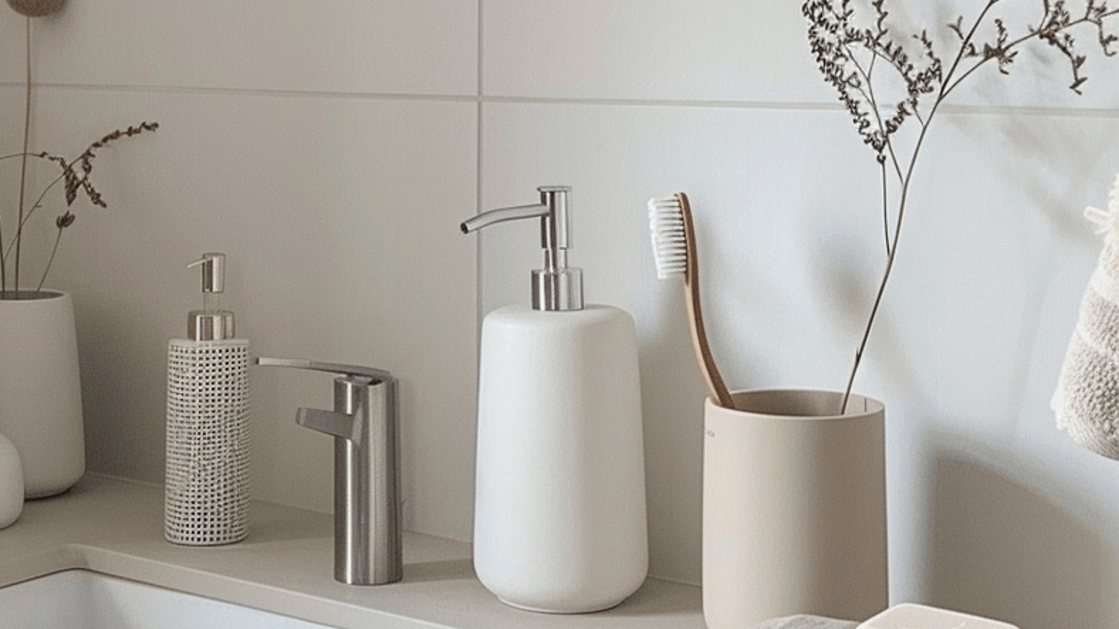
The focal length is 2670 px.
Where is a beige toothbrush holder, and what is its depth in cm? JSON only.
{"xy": [794, 509], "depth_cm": 112.8}
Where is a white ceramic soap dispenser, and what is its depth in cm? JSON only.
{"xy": [558, 438], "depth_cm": 119.2}
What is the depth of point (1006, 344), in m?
1.164
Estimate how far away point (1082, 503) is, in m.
1.152
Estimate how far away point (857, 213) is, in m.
1.199
